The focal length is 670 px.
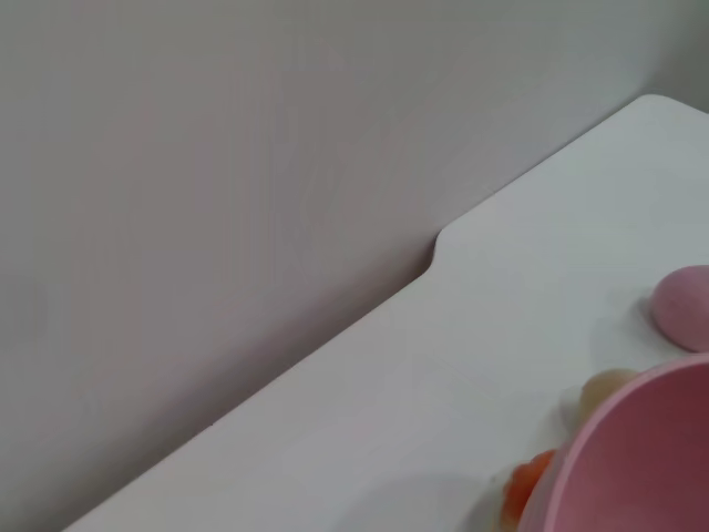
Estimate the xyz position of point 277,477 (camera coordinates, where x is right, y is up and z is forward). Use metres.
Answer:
(-0.039, -0.117, 0.381)

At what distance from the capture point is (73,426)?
35.1 cm

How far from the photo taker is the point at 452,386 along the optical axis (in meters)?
0.438

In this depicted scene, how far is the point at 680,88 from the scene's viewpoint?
848 millimetres

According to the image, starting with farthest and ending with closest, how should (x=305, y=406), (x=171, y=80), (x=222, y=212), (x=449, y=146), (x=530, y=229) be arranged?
(x=530, y=229) > (x=449, y=146) > (x=305, y=406) > (x=222, y=212) > (x=171, y=80)

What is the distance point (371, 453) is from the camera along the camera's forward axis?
1.301ft

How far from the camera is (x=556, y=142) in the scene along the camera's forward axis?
647mm

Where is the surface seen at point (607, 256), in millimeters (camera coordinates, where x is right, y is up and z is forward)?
(211, 10, 550)

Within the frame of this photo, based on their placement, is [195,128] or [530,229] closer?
[195,128]

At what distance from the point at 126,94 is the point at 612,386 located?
30.4 cm

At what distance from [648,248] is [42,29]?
0.487m

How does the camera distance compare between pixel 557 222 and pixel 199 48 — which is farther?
pixel 557 222

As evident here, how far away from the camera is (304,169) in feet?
1.234

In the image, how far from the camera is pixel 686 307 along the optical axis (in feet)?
1.525

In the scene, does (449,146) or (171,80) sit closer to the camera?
(171,80)

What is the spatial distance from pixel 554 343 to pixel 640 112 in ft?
1.252

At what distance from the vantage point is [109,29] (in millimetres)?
249

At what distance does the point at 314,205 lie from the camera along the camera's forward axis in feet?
1.322

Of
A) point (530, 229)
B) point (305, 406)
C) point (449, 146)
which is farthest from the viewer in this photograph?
point (530, 229)

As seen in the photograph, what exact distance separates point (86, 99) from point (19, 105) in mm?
25

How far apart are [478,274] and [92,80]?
33.9cm

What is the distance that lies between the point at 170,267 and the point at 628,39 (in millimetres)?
509

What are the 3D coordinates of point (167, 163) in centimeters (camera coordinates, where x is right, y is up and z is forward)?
(-8.0, 4.7, 30.2)
